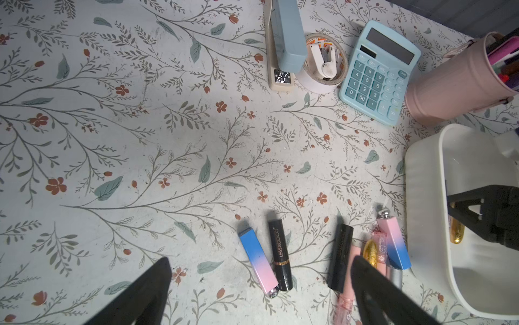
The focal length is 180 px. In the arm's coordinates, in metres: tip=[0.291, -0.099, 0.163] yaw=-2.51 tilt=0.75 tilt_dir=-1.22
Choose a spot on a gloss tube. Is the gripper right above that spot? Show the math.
Gloss tube: at (260, 264)
Where the gripper would land: (230, 233)
Offset right in the picture ≈ 0.034 m
Offset up in the picture ≈ -0.031 m
Picture right, in the arm's axes = (cos(yaw), sin(yaw)) = (cos(-2.51), sin(-2.51)) = (-0.807, -0.590)
Picture up, in the arm's axes = (-sin(yaw), cos(yaw)) = (0.590, -0.807)
Move = offset right × picture right + offset up × picture up = 0.034 × (-0.807, -0.590) + (-0.031) × (0.590, -0.807) = (-0.046, 0.005) m
Target = tip + move = (0.291, -0.099) + (-0.046, 0.005) = (0.245, -0.094) m
Distance to move = √((-0.046)² + 0.005²) = 0.046 m
Lined up (within 0.02 m)? 0.046 ≥ 0.02, so no
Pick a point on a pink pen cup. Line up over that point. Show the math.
Pink pen cup: at (462, 87)
Where the gripper would land: (230, 233)
Offset right in the picture ≈ 0.337 m
Offset up in the picture ≈ 0.196 m
Picture right, in the arm's axes = (cos(yaw), sin(yaw)) = (cos(-2.51), sin(-2.51)) = (-0.807, -0.590)
Picture up, in the arm's axes = (-sin(yaw), cos(yaw)) = (0.590, -0.807)
Move = offset right × picture right + offset up × picture up = 0.337 × (-0.807, -0.590) + 0.196 × (0.590, -0.807) = (-0.156, -0.357) m
Target = tip + move = (0.291, -0.099) + (-0.156, -0.357) = (0.135, -0.456) m
Distance to move = √((-0.156)² + (-0.357)²) = 0.390 m
Lined up before moving (within 0.02 m)? 0.390 ≥ 0.02, so no
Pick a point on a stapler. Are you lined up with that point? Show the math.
Stapler: at (285, 42)
Where the gripper would land: (230, 233)
Offset right in the picture ≈ 0.057 m
Offset up in the picture ≈ 0.225 m
Picture right, in the arm's axes = (cos(yaw), sin(yaw)) = (cos(-2.51), sin(-2.51)) = (-0.807, -0.590)
Picture up, in the arm's axes = (-sin(yaw), cos(yaw)) = (0.590, -0.807)
Move = offset right × picture right + offset up × picture up = 0.057 × (-0.807, -0.590) + 0.225 × (0.590, -0.807) = (0.087, -0.215) m
Target = tip + move = (0.291, -0.099) + (0.087, -0.215) = (0.378, -0.314) m
Distance to move = √(0.087² + (-0.215)²) = 0.232 m
Lined up (within 0.02 m)? 0.232 ≥ 0.02, so no
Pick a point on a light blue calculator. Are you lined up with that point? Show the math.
Light blue calculator: at (384, 57)
Where the gripper would land: (230, 233)
Offset right in the picture ≈ 0.264 m
Offset up in the picture ≈ 0.278 m
Picture right, in the arm's axes = (cos(yaw), sin(yaw)) = (cos(-2.51), sin(-2.51)) = (-0.807, -0.590)
Picture up, in the arm's axes = (-sin(yaw), cos(yaw)) = (0.590, -0.807)
Move = offset right × picture right + offset up × picture up = 0.264 × (-0.807, -0.590) + 0.278 × (0.590, -0.807) = (-0.049, -0.380) m
Target = tip + move = (0.291, -0.099) + (-0.049, -0.380) = (0.242, -0.479) m
Distance to move = √((-0.049)² + (-0.380)²) = 0.383 m
Lined up (within 0.02 m)? 0.383 ≥ 0.02, so no
